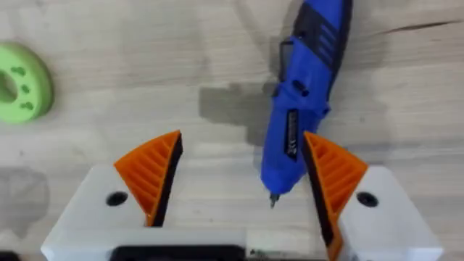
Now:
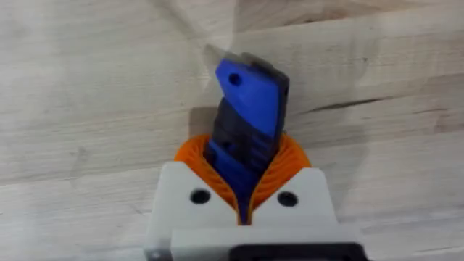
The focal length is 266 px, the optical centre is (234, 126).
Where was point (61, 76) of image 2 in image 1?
out of view
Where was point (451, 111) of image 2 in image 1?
out of view
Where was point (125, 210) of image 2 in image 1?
[224, 117]
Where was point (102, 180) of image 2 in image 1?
[213, 88]
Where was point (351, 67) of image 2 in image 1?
out of view
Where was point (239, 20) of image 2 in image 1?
out of view
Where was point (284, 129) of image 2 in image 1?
[364, 47]
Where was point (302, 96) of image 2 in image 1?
[383, 17]
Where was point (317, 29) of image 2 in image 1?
out of view
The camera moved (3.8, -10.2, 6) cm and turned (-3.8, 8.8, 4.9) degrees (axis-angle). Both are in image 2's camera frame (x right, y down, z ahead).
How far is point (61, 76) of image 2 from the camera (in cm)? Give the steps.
Match in image 1: out of view, so can't triangulate
Depth by eye ≈ 17.7 cm
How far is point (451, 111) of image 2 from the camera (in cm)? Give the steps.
Match in image 1: out of view, so can't triangulate
Depth by eye ≈ 19.7 cm
